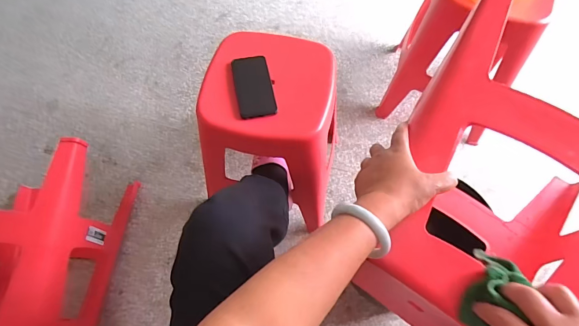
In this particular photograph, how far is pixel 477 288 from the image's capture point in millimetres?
392

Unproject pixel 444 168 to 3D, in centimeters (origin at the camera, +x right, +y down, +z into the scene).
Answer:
(20.1, 0.7, 45.2)

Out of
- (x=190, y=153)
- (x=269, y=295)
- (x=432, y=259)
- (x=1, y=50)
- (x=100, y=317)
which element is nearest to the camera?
(x=269, y=295)

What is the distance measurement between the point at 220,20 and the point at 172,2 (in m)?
0.231

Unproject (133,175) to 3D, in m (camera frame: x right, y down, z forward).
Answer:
(-0.518, 0.040, 1.152)

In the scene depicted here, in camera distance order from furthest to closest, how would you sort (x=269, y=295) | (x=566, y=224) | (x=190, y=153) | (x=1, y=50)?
(x=1, y=50) → (x=190, y=153) → (x=566, y=224) → (x=269, y=295)

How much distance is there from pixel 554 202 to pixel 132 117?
1.245m

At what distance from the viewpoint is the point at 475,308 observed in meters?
0.380

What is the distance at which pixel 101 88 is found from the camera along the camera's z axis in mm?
1273

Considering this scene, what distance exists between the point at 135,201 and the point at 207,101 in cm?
55.4

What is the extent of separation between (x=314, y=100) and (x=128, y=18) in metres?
1.094

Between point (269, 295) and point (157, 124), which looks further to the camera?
point (157, 124)

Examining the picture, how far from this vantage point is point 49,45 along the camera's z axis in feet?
4.422

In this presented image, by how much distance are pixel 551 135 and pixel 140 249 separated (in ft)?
3.364

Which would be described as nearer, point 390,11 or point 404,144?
point 404,144

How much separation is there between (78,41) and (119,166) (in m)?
0.590

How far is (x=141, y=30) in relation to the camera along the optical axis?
1.402 meters

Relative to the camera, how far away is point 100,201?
112.3 centimetres

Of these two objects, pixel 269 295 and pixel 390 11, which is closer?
pixel 269 295

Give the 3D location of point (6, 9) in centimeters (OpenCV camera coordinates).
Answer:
(-115.8, -63.0, 142.5)

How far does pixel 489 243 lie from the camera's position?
2.342ft

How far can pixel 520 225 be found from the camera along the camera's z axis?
0.722m

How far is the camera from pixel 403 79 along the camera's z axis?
113.7cm
